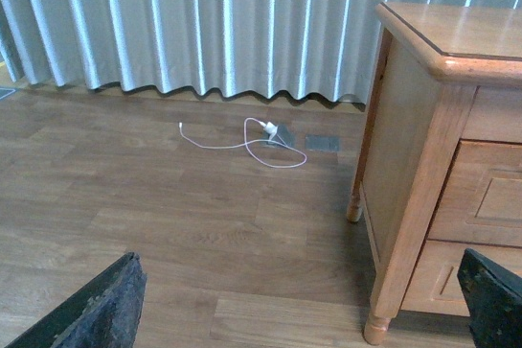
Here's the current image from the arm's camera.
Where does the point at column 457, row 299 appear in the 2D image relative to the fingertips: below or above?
The point at column 457, row 299 appears below the fingertips in the 2D image.
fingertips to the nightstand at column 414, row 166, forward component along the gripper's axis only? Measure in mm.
353mm or so.
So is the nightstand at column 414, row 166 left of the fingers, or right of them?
Right.
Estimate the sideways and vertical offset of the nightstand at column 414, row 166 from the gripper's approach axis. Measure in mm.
The gripper should go 186mm right and 146mm down.
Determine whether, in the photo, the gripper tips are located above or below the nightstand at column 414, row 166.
The gripper tips appear below the nightstand at column 414, row 166 in the photo.
